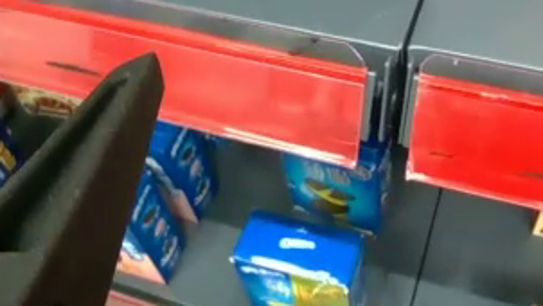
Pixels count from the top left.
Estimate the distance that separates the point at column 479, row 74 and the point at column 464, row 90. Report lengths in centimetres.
~0.8 centimetres.
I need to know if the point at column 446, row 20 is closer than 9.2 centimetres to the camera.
Nope.
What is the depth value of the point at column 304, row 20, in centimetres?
~22.4 centimetres.
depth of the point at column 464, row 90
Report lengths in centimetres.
~20.0 centimetres.
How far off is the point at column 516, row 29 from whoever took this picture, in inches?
~8.0 inches.
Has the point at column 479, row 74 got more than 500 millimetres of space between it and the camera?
Nope.
